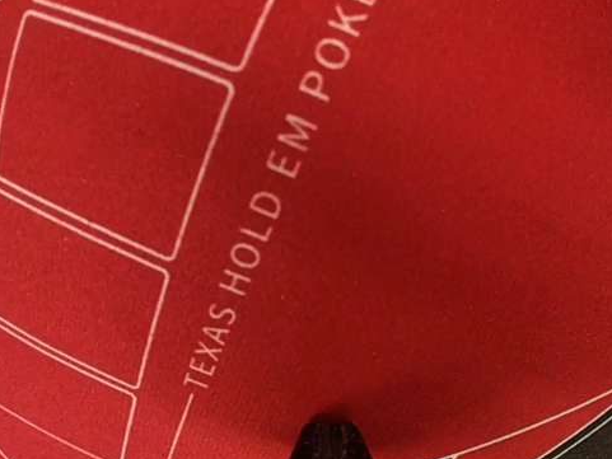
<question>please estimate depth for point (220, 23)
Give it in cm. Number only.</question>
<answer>6.4</answer>
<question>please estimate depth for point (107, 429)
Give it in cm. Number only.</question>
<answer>9.9</answer>
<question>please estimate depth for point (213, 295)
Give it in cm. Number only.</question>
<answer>8.1</answer>
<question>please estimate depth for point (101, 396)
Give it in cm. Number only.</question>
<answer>9.4</answer>
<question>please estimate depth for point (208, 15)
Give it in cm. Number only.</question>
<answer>6.3</answer>
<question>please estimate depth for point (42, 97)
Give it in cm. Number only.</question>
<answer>6.9</answer>
